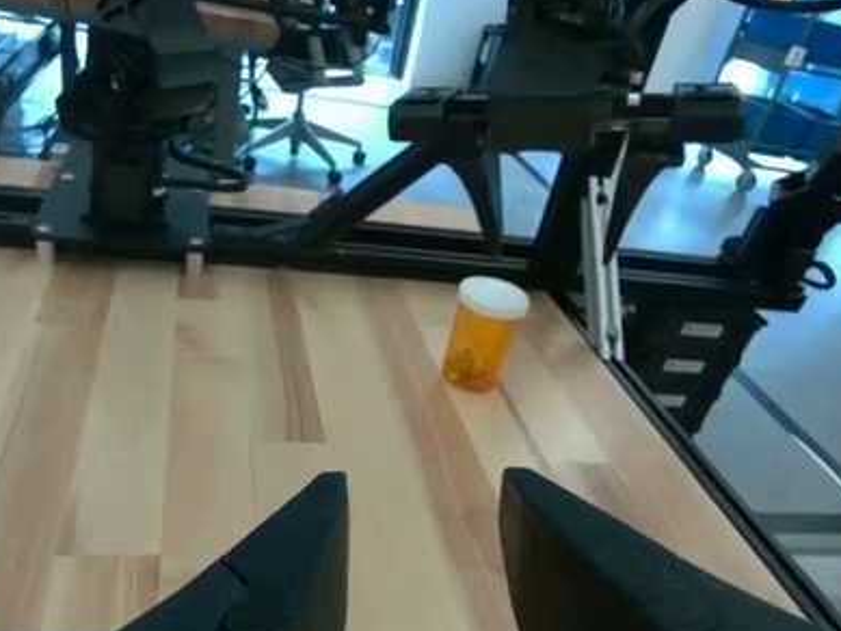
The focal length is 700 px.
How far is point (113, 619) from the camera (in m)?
0.281
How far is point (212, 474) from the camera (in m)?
0.360
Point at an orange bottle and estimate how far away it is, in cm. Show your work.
Location: (483, 333)
Edges: (475, 389), (497, 279)
Size in pixels = √((497 − 475)² + (389 − 279)²) = 112 px
Real size ≈ 7.4 cm
Distance = focal length × real size ÷ size in pixels = 700 × 7.4 ÷ 112 = 46.2 cm
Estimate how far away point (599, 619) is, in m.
0.071
